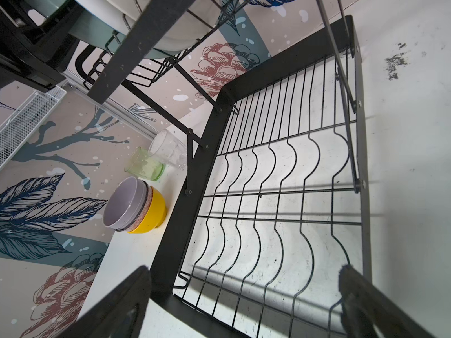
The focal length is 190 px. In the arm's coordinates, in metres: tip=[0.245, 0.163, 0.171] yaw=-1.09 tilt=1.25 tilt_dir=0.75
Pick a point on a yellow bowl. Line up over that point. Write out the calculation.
Yellow bowl: pixel (156, 214)
Going straight down, the gripper lands at: (340, 301)
Error right in the picture: about -0.355 m
Error up in the picture: about 0.183 m
Picture right, in the arm's axes = (cos(yaw), sin(yaw)) = (cos(-1.09), sin(-1.09)) = (0.462, -0.887)
Picture up, in the arm's axes = (-sin(yaw), cos(yaw)) = (0.887, 0.462)
Move = error right * picture right + error up * picture up = -0.355 * (0.462, -0.887) + 0.183 * (0.887, 0.462) = (-0.002, 0.399) m
New position = tip + move = (0.245, 0.163) + (-0.002, 0.399) = (0.243, 0.562) m
Length of the move = sqrt((-0.002)^2 + 0.399^2) = 0.399 m
Lined up before the move (within 0.02 m)? 0.399 >= 0.02, so no
